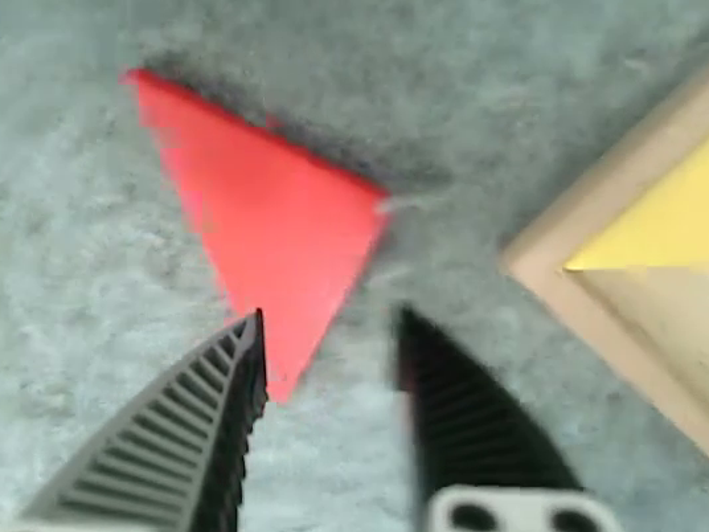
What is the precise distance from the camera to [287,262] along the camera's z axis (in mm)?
159

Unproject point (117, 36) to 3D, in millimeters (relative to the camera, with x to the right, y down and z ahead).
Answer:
(-53, -52, 132)

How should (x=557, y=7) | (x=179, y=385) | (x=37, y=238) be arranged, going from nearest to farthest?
(x=179, y=385)
(x=557, y=7)
(x=37, y=238)

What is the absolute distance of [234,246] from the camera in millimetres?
157

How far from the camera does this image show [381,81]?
13.9cm

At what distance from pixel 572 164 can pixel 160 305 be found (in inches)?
4.43

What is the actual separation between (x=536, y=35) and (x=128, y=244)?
0.364 ft

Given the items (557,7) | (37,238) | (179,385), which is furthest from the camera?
(37,238)

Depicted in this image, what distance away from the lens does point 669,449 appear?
0.603 ft

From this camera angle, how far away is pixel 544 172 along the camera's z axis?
0.148 meters

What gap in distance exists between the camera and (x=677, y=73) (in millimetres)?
137

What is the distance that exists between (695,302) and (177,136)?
13.8 centimetres

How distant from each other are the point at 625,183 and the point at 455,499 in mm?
92

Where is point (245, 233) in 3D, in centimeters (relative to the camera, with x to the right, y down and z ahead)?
(-2.9, -0.9, 15.6)

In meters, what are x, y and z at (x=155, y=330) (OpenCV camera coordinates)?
(-0.056, 0.018, 0.165)

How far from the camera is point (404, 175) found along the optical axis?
0.149 m

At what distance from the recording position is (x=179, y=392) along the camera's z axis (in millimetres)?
98

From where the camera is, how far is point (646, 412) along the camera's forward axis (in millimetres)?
178

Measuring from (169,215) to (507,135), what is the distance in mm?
86

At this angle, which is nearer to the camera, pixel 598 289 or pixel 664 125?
pixel 664 125

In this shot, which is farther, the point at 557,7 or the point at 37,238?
the point at 37,238

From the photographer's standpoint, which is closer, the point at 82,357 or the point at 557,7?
the point at 557,7

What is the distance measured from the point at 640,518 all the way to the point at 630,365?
2.50 inches
